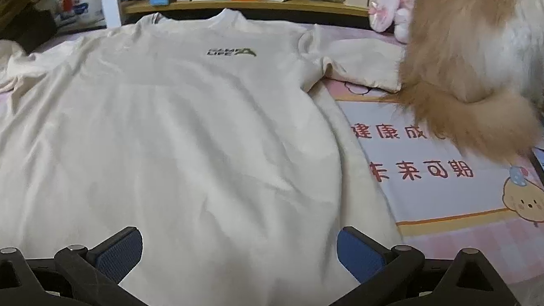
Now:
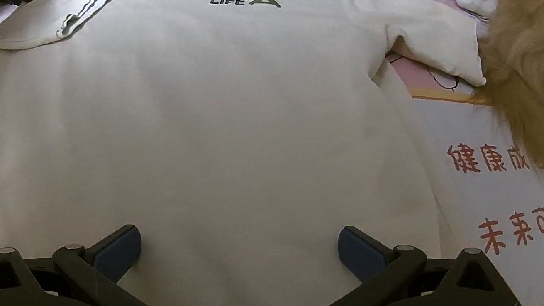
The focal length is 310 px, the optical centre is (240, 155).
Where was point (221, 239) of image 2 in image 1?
[189, 163]
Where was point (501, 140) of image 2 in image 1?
[401, 121]
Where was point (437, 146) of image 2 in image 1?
[337, 124]
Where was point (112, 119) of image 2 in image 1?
[132, 115]
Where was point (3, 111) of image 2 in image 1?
[56, 112]
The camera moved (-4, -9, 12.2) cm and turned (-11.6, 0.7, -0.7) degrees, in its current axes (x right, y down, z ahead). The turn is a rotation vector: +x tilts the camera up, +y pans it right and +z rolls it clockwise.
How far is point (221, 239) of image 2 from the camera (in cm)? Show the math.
Same point in image 1: (189, 163)
Lens distortion: small
Without the rotation = (189, 163) rotated by (11.6, -0.7, 0.7) degrees = (185, 99)
Disparity in y = 99 - 239 = -140 px
Pixels from centre = 99 - 155 = -56 px
Depth = (focal length · move down - pixels from centre · move ahead) / disparity = (310 · (-9) - (-56) · 12.2) / (-140) = (-2790 - (-683.2)) / (-140) = -2106.8 / (-140) = 15.0 cm
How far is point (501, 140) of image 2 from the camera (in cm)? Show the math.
Same point in image 1: (401, 121)
Lens distortion: too large to triangulate
Depth by eye ≈ 19.8 cm
